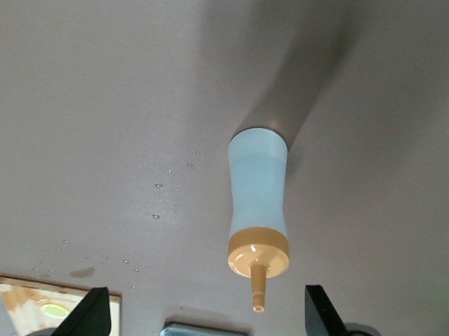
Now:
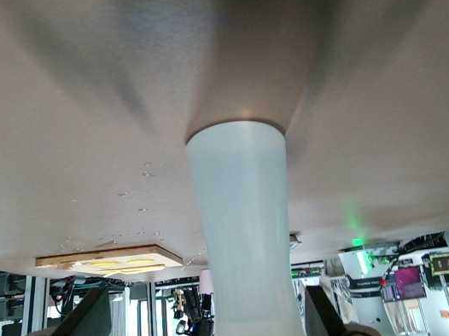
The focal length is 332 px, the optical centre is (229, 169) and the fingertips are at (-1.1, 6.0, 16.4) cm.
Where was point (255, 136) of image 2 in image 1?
[275, 145]
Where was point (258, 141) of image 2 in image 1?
[276, 151]
